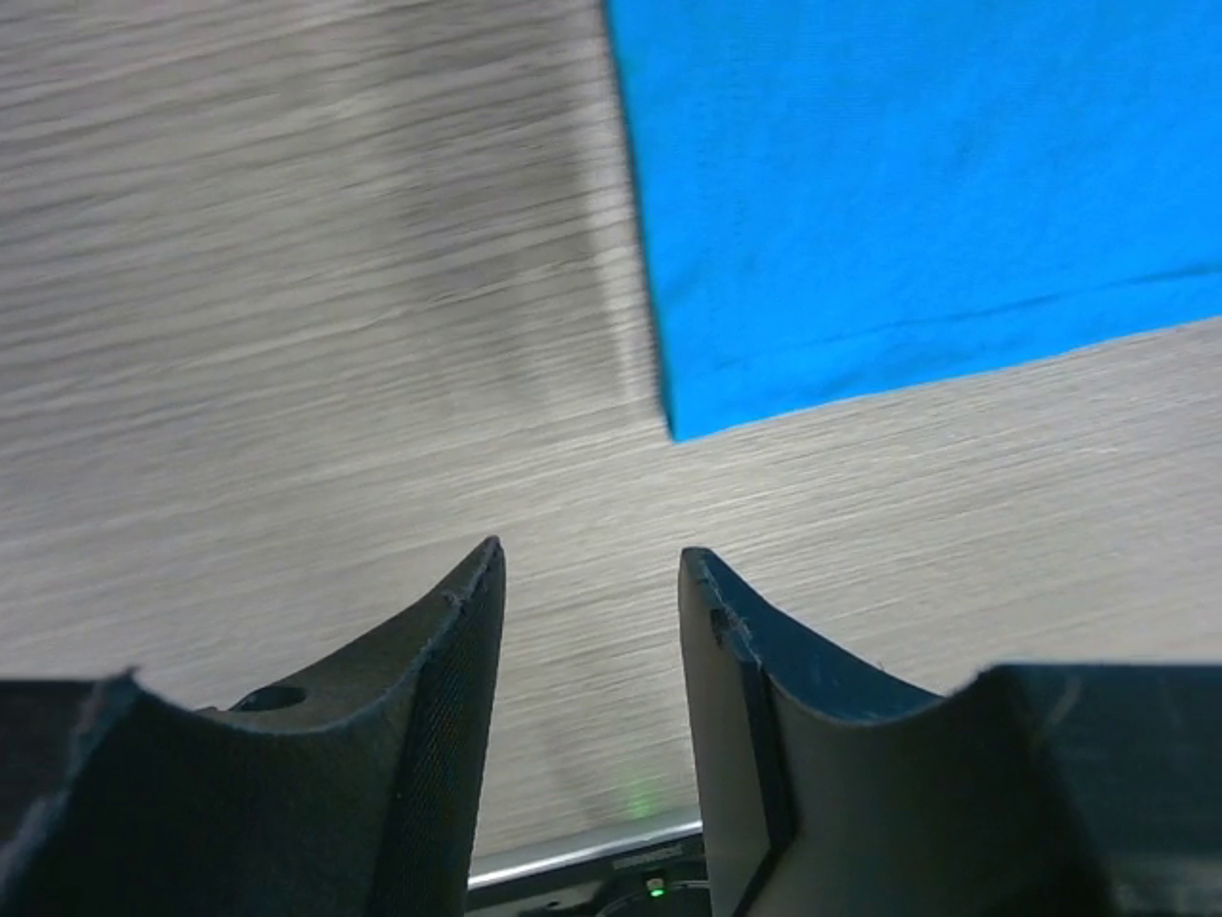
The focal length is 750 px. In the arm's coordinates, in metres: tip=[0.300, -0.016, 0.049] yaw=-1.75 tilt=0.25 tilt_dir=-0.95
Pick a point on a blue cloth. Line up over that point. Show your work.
Blue cloth: at (898, 191)
Where the gripper would land: (566, 430)
Error right in the image ~ 0.069 m
Error up in the image ~ 0.055 m
Image right, in the arm's axes = (cos(yaw), sin(yaw)) = (cos(-1.75), sin(-1.75)) = (-0.178, -0.984)
Image up, in the arm's axes = (-sin(yaw), cos(yaw)) = (0.984, -0.178)
Move = error right * image right + error up * image up = 0.069 * (-0.178, -0.984) + 0.055 * (0.984, -0.178) = (0.042, -0.078) m
New position = tip + move = (0.300, -0.016) + (0.042, -0.078) = (0.342, -0.094) m
Length of the move = sqrt(0.042**2 + (-0.078)**2) = 0.089 m
Lined up before moving (within 0.02 m)? 0.089 >= 0.02, so no
